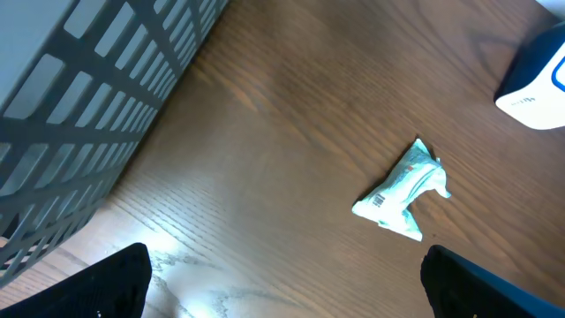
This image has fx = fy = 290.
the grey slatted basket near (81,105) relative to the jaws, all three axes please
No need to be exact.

Left 101 millimeters, up 34 millimeters, forward 69 millimeters

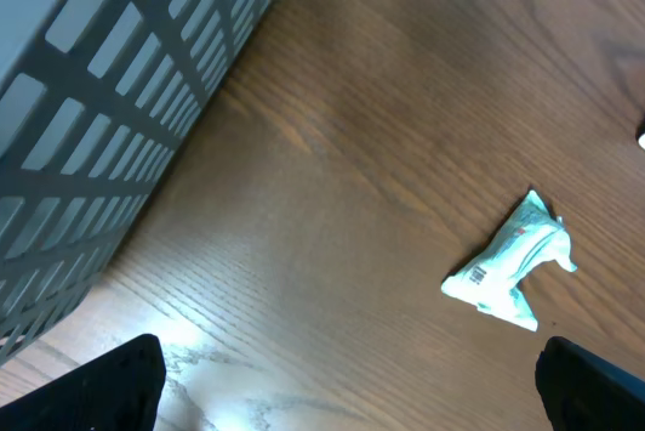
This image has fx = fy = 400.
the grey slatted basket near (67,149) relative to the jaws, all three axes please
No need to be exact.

Left 103 millimeters, up 32 millimeters, forward 69 millimeters

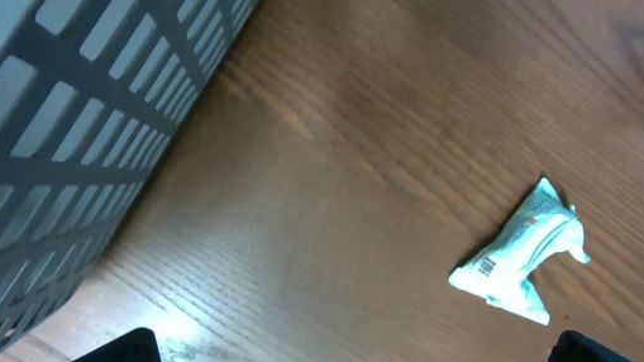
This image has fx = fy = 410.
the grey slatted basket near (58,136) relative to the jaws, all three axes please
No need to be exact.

Left 103 millimeters, up 32 millimeters, forward 69 millimeters

